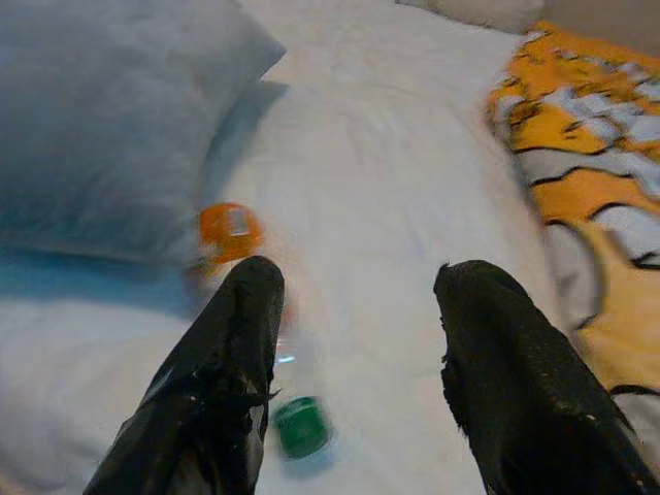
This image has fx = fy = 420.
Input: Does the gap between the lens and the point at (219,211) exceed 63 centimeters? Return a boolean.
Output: false
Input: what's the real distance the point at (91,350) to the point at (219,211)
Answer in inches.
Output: They're about 5.0 inches apart.
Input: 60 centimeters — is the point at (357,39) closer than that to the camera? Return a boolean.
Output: false
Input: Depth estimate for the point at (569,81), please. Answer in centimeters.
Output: I'd say 77.4 centimeters.
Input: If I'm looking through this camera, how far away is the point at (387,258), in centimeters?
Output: I'd say 37.9 centimeters.
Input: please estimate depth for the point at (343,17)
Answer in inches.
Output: Its depth is about 35.8 inches.
